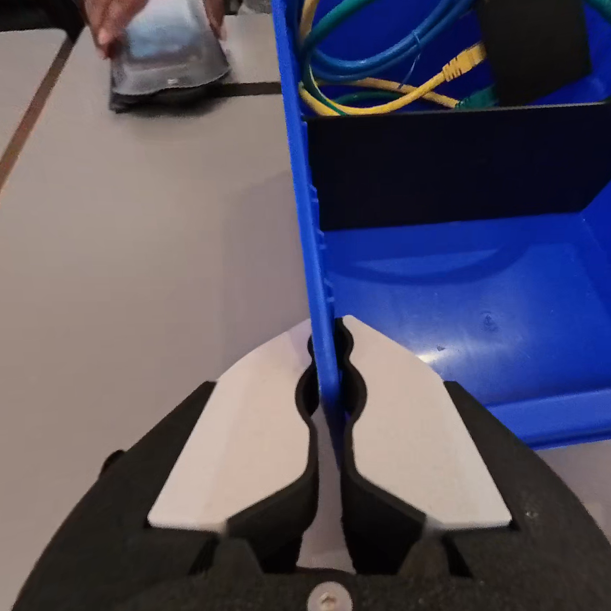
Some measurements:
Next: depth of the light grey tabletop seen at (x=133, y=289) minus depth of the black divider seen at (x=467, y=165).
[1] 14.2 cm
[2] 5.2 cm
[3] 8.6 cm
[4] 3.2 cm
3

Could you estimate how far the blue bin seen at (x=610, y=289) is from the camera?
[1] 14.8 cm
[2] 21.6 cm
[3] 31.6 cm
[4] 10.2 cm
2

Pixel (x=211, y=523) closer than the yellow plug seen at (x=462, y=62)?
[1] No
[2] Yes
2

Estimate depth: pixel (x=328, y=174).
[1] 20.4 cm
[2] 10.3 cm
1

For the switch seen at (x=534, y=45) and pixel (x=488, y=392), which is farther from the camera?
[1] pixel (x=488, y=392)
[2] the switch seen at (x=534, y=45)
2

